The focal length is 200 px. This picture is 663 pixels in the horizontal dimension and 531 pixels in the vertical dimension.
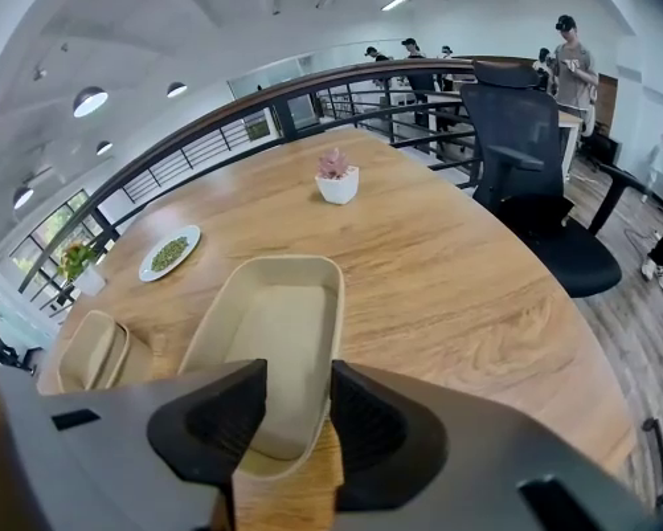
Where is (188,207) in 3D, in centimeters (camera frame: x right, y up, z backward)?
(-42.2, 17.6, -49.2)

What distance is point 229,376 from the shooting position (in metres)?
0.07

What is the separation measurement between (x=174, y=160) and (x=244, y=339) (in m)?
7.21

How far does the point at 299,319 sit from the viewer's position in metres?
0.18

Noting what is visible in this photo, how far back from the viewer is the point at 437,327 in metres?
0.16

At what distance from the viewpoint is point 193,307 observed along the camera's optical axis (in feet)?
0.73

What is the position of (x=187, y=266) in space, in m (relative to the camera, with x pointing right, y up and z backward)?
(-0.244, -0.003, -0.288)

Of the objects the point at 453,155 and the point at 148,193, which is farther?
the point at 148,193

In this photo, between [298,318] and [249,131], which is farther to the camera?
[249,131]

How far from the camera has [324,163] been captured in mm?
285

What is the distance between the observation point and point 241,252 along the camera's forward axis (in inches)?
11.15

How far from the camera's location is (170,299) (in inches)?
9.53

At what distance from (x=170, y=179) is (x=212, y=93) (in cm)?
289.3

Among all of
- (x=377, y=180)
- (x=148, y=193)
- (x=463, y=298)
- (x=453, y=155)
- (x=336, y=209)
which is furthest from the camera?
(x=148, y=193)

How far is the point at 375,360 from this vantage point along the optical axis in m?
0.15

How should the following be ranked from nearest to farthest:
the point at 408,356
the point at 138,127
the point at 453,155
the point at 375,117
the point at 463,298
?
the point at 408,356 → the point at 463,298 → the point at 375,117 → the point at 453,155 → the point at 138,127

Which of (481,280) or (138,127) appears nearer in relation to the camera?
(481,280)

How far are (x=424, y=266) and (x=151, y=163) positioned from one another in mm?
1198

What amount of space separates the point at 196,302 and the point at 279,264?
0.14 m

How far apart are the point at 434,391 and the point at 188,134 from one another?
1105mm

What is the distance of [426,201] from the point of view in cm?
28.4

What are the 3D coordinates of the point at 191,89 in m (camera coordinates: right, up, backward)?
(-3.595, 4.796, -3.464)

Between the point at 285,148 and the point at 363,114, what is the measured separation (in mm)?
464
